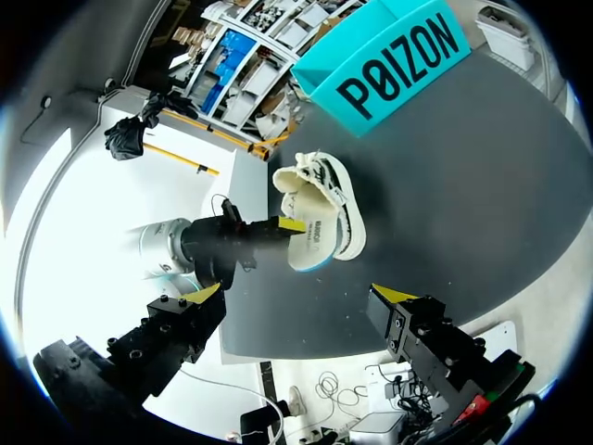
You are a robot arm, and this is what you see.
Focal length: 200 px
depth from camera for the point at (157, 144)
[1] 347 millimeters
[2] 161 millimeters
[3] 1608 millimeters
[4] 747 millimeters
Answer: [3] 1608 millimeters
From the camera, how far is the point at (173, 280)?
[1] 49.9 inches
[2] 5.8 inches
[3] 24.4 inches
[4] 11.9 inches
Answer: [4] 11.9 inches
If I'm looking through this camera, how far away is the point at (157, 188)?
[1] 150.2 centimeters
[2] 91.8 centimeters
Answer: [1] 150.2 centimeters
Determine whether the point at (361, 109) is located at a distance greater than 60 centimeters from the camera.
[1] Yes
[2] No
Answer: [2] No
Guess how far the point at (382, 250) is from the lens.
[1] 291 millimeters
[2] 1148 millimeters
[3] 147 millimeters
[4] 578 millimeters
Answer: [1] 291 millimeters
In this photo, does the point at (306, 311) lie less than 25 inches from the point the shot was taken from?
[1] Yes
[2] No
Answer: [1] Yes
